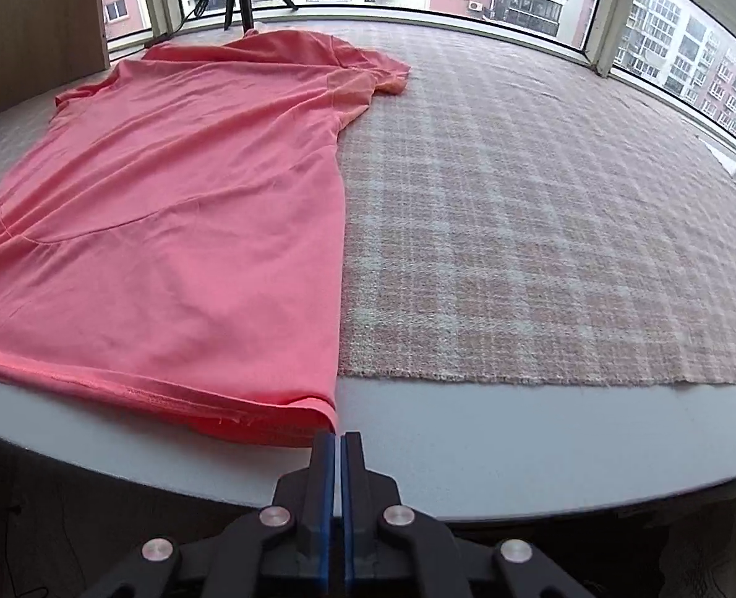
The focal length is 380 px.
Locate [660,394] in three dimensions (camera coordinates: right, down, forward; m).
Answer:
(0.209, 0.059, 0.203)

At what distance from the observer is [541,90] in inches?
18.50

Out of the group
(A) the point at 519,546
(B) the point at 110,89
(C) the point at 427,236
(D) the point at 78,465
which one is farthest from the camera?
(B) the point at 110,89

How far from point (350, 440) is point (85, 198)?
12.10 inches

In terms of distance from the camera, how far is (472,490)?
6.57 inches

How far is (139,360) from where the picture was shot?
0.19 metres

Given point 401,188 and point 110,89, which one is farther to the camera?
point 110,89

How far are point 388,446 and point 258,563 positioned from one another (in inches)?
5.04

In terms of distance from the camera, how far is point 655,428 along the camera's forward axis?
189 mm

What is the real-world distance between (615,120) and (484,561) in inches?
25.42

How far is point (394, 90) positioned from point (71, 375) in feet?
1.35

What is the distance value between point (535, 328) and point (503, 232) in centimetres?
8.2

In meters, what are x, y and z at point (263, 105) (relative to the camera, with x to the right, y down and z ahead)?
(-0.098, -0.193, 0.330)

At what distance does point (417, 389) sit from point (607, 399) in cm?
12.6

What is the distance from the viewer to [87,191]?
0.26 metres

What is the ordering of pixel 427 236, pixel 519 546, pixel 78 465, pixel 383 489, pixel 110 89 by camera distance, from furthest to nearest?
pixel 110 89 > pixel 427 236 > pixel 78 465 > pixel 383 489 > pixel 519 546

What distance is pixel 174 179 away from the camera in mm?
277

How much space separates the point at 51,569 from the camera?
1.428ft

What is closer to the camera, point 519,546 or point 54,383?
point 519,546

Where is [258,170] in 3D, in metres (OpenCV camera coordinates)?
(-0.084, -0.103, 0.281)

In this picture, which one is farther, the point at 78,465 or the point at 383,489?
the point at 78,465

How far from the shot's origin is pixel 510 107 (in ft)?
1.34

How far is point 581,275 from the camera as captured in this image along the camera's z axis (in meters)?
0.25
